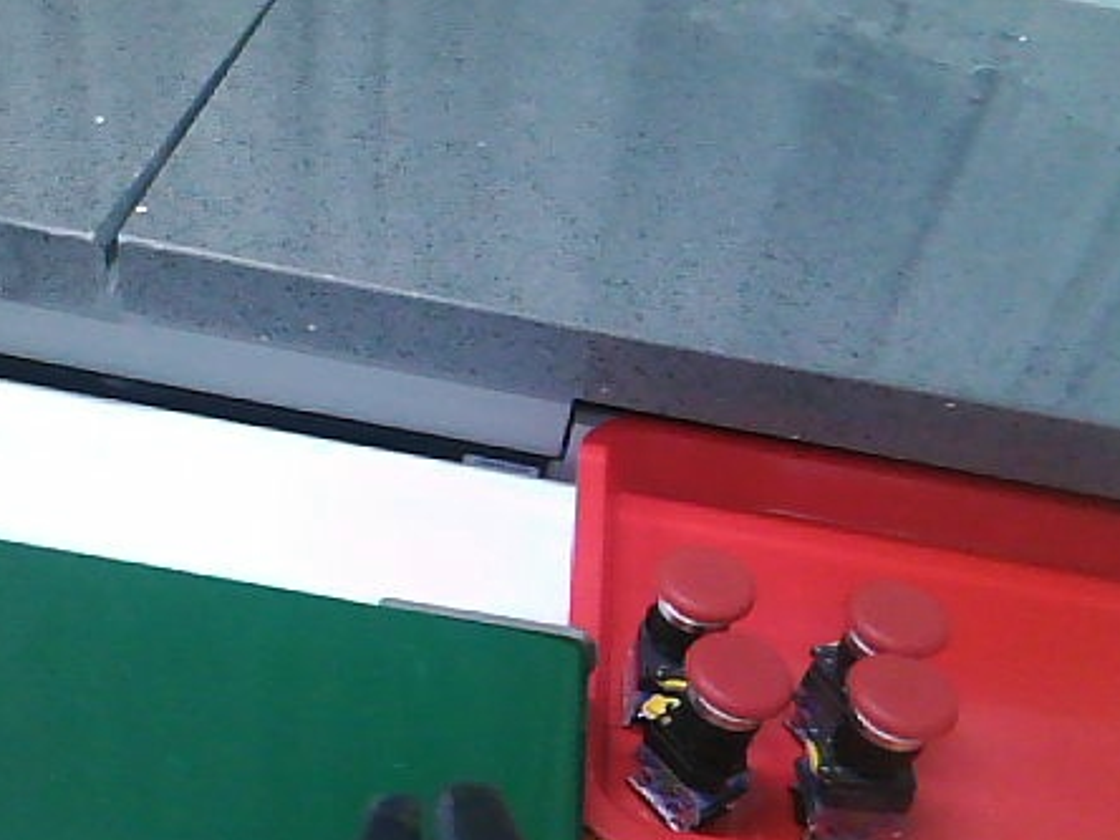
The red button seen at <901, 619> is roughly 3.6 centimeters across.
